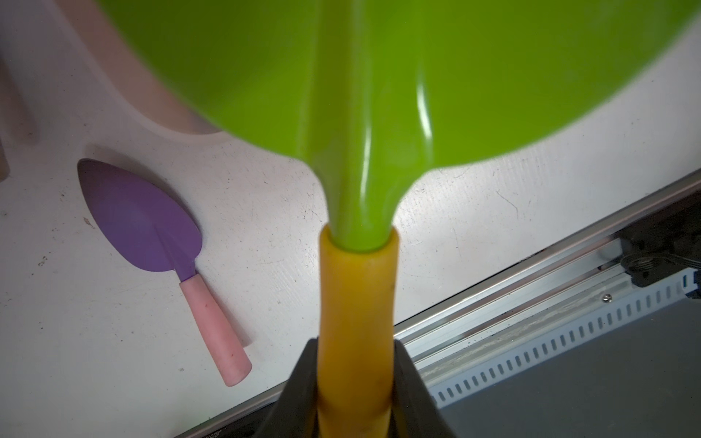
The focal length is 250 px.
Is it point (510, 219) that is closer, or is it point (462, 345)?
point (510, 219)

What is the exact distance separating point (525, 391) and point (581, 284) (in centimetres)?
14.6

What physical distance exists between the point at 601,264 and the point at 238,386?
41.6cm

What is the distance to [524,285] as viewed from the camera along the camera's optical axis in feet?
0.857

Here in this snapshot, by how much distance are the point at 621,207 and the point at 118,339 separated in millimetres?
519

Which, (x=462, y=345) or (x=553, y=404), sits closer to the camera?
(x=462, y=345)

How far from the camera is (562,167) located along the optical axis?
0.223m

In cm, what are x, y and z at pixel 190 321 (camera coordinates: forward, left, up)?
(24.9, 16.4, -10.1)

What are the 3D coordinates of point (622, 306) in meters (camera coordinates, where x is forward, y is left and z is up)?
(0.273, -0.303, -0.096)

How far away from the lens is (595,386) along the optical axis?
310 mm

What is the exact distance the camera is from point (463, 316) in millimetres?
269

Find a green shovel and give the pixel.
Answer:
(379, 76)

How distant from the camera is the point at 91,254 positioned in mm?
221

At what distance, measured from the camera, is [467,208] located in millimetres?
230

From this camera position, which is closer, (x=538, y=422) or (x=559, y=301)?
(x=559, y=301)

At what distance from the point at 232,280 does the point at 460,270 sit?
22.8cm

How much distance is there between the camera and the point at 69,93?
0.182 metres

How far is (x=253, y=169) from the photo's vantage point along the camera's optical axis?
0.207m
